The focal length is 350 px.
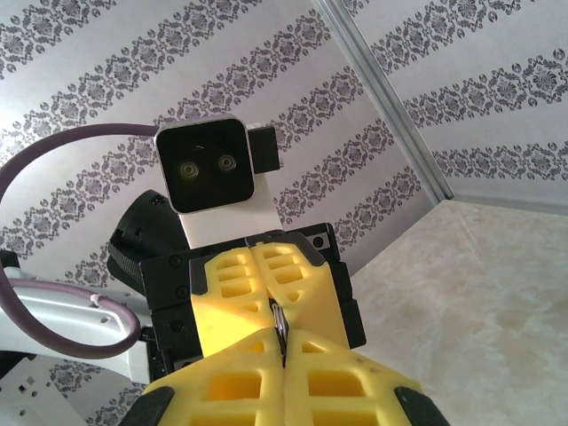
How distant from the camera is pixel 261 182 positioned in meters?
0.18

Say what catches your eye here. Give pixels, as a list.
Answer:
- keyring (281, 325)

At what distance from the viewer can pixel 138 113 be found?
0.68 meters

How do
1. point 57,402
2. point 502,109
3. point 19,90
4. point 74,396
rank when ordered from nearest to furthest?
point 57,402 → point 502,109 → point 19,90 → point 74,396

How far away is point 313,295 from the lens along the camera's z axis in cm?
11.2

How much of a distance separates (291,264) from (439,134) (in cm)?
70.2

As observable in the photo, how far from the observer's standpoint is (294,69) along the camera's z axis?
734 mm

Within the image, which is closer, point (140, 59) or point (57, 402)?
point (57, 402)

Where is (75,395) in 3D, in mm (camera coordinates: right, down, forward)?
(-432, 370, 716)

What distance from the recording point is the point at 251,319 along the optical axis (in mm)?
102

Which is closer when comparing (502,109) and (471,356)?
(471,356)

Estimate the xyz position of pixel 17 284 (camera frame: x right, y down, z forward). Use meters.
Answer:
(-0.239, 0.061, 0.310)

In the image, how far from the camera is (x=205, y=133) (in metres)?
0.16

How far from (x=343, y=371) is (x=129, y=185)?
0.70 meters

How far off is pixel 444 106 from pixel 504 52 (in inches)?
6.85

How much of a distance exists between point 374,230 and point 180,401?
80.1 centimetres

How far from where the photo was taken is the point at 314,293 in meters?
0.11

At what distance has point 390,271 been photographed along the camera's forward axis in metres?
0.69
